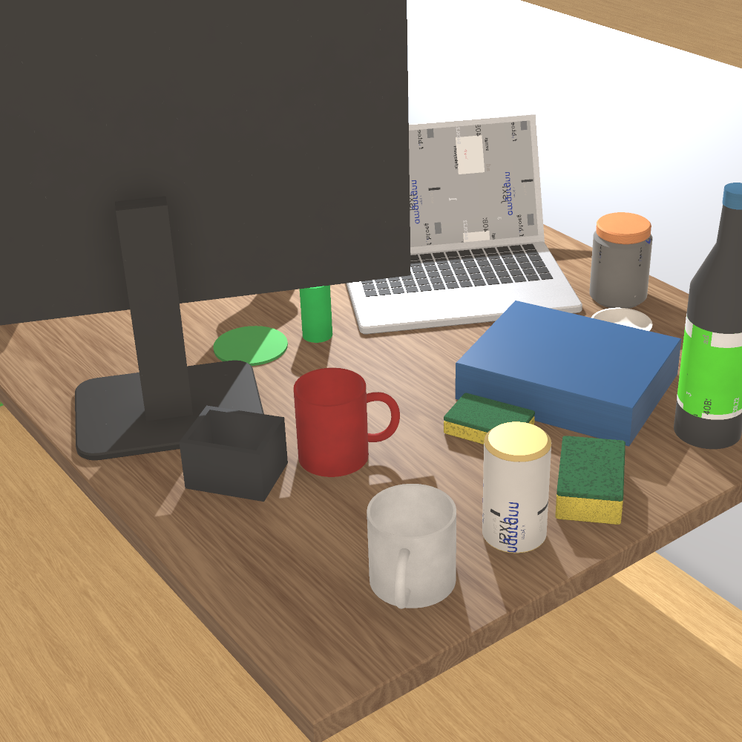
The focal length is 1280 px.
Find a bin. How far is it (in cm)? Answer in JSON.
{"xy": [234, 462], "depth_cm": 136.6}
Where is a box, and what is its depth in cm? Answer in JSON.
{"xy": [571, 369], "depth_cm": 149.5}
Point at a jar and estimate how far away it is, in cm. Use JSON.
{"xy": [621, 260], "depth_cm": 167.8}
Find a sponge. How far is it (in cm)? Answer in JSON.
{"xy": [481, 417], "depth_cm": 146.5}
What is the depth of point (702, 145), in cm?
189.6
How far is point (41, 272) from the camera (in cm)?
141.1
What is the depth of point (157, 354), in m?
1.463
